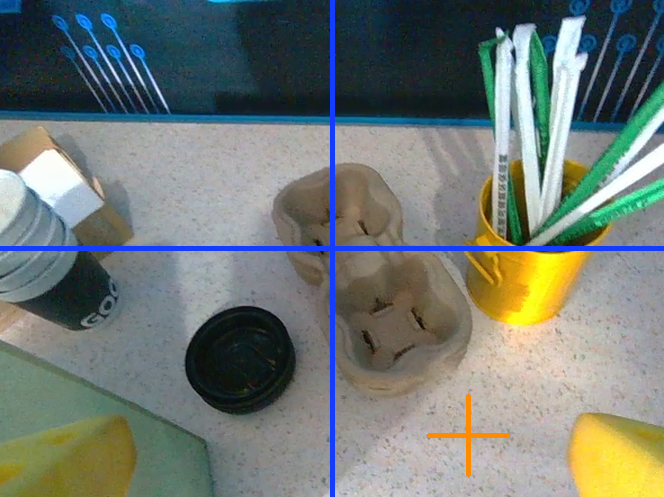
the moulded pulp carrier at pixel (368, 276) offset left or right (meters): right 0.018
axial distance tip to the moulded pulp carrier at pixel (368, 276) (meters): 0.248
